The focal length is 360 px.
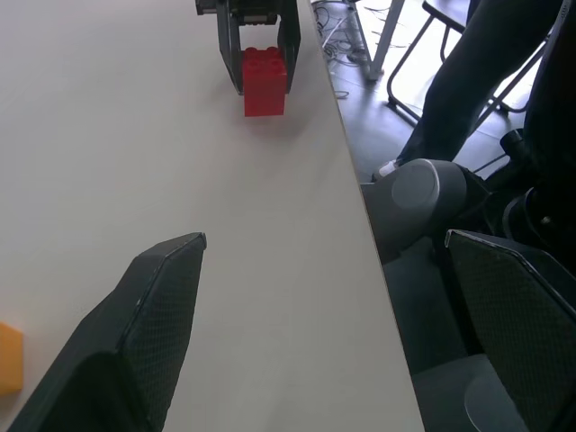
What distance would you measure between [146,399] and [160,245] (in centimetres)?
3.5

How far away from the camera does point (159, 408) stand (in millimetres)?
66

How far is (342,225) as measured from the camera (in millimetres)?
232

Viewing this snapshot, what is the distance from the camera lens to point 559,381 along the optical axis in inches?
2.41

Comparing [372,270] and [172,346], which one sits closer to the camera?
[172,346]

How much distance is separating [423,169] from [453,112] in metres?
0.604

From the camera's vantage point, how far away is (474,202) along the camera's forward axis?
45.8 centimetres

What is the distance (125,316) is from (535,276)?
77 millimetres

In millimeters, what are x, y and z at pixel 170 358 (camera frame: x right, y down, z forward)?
(-24, 29, 72)

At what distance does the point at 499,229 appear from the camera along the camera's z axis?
429 millimetres

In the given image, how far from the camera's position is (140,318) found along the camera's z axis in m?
0.062

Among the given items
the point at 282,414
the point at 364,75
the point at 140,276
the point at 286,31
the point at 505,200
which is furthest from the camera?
the point at 364,75

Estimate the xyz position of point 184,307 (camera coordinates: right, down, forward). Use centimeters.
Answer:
(-2.4, 2.1, 8.1)

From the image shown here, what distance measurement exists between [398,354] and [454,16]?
3.620ft

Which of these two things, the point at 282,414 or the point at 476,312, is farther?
the point at 282,414

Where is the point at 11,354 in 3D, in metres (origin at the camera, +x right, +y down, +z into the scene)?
(-0.137, 0.068, 0.174)

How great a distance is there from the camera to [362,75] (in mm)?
1377

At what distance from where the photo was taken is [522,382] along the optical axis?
0.069 metres

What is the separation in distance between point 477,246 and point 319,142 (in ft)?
0.643

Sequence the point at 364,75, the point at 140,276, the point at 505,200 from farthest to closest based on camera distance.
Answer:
the point at 364,75 > the point at 505,200 > the point at 140,276

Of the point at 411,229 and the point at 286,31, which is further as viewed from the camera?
the point at 411,229

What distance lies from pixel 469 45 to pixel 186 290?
3.373 feet

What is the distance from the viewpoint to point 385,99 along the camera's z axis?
1.306 m
